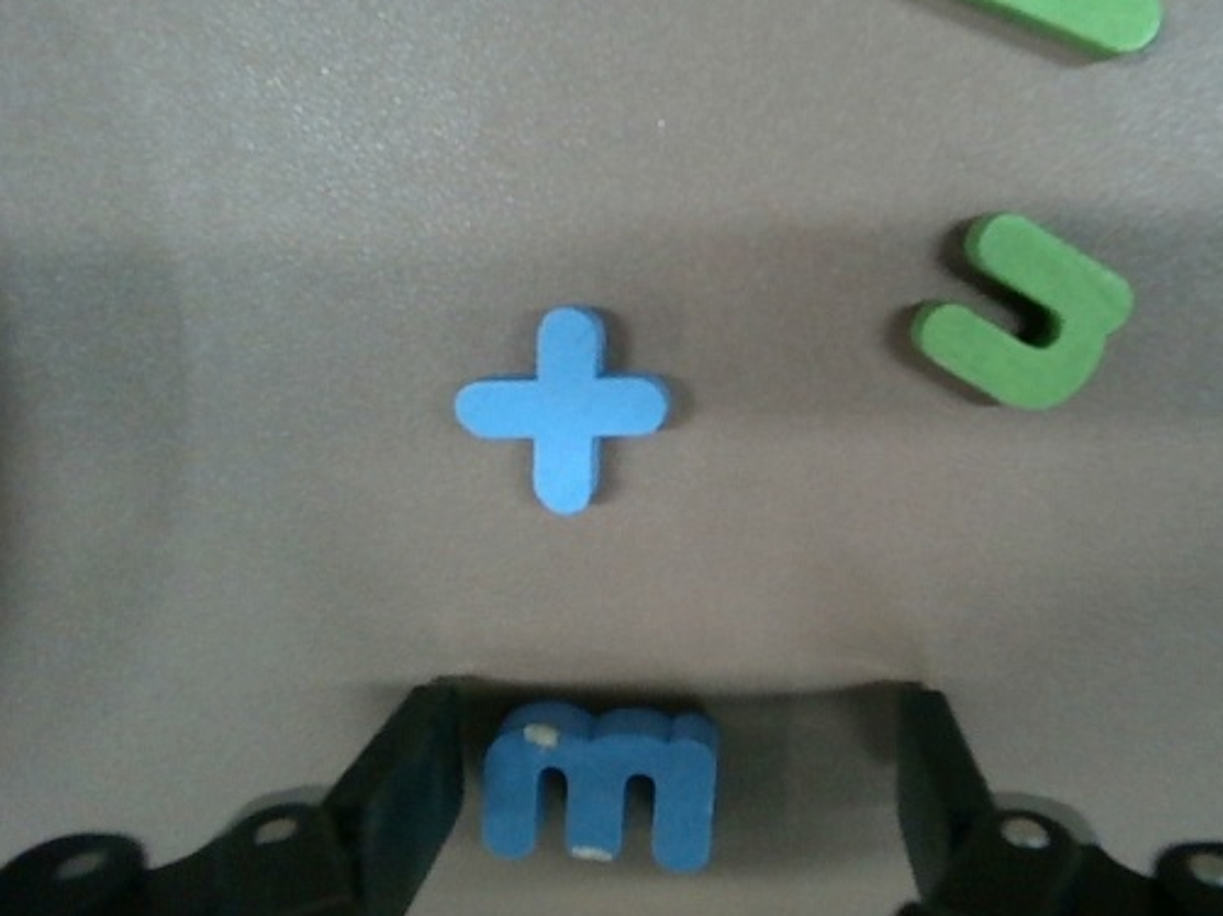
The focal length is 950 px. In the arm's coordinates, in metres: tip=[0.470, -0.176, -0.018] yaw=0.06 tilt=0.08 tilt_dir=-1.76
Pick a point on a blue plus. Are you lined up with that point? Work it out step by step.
Blue plus: at (568, 405)
Going straight down, the gripper lands at: (676, 759)
Offset right in the picture: about -0.011 m
Offset up in the picture: about 0.067 m
Picture right, in the arm's axes = (cos(yaw), sin(yaw)) = (cos(0.06), sin(0.06)) = (0.998, 0.060)
Picture up, in the arm's axes = (-sin(yaw), cos(yaw)) = (-0.060, 0.998)
Move = offset right * picture right + offset up * picture up = -0.011 * (0.998, 0.060) + 0.067 * (-0.060, 0.998) = (-0.015, 0.066) m
Goal = tip + move = (0.470, -0.176) + (-0.015, 0.066) = (0.455, -0.110) m
Length of the move = sqrt((-0.015)^2 + 0.066^2) = 0.068 m
Lined up (within 0.02 m)? 0.068 >= 0.02, so no
